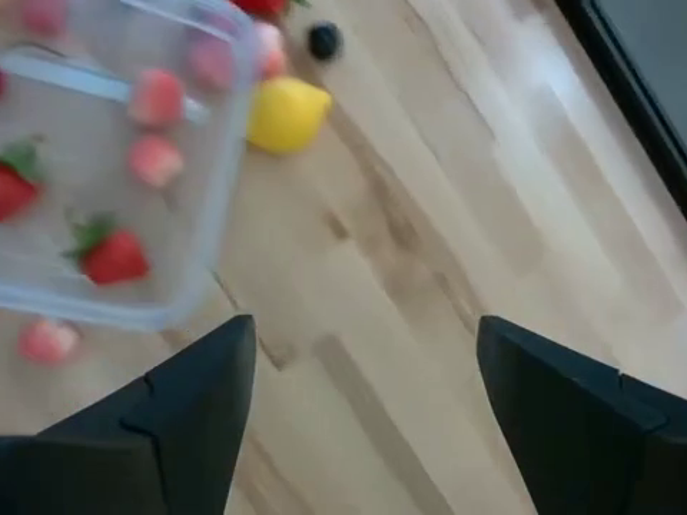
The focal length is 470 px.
3D distance between pixel <90, 120> and the lemon at <288, 116> (cm):
12
proximity winner pixel <621, 414> vs the lemon at <288, 116>:
pixel <621, 414>
pixel <639, 282> z-depth (cm):
38
dist pixel <639, 282> to pixel <588, 475> (cm):
37
depth reading for pixel <588, 475> (cm):
7
